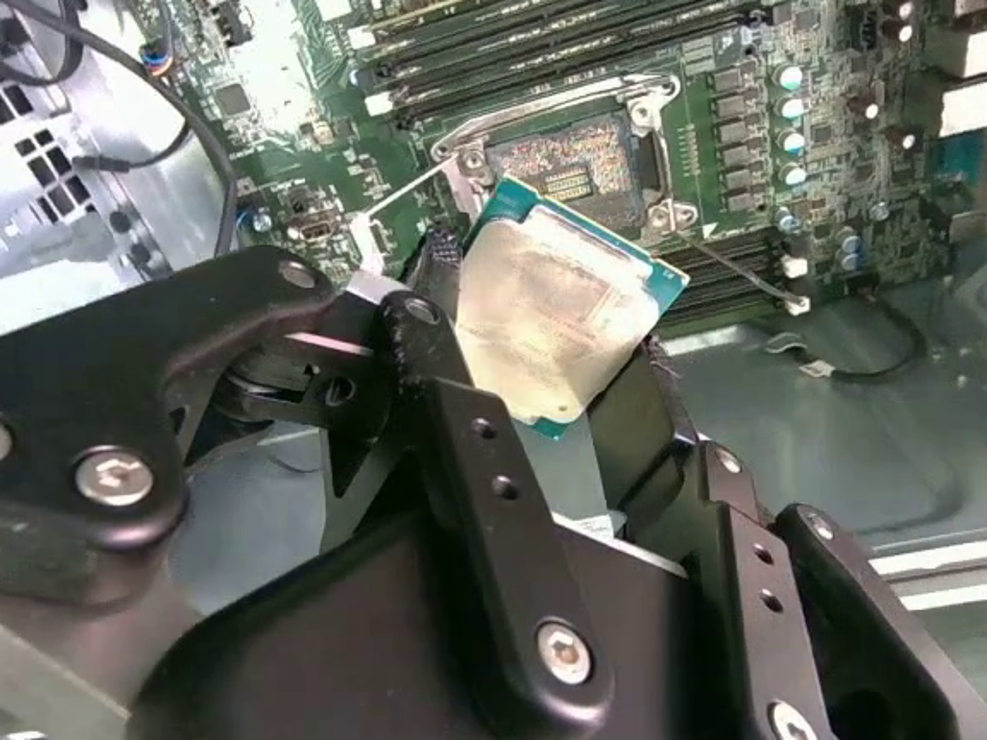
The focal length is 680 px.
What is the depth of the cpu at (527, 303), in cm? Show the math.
Real span ≈ 4.2 cm
Edge pixels: (461, 265), (628, 361)
Span in the image = sqrt((628 - 461)^2 + (361 - 265)^2) = 193 px
Depth = focal length * real span / span in the image = 680 * 4.2 / 193 = 14.8 cm
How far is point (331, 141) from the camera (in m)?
0.280
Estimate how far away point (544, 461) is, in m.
0.297
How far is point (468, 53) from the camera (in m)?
0.259
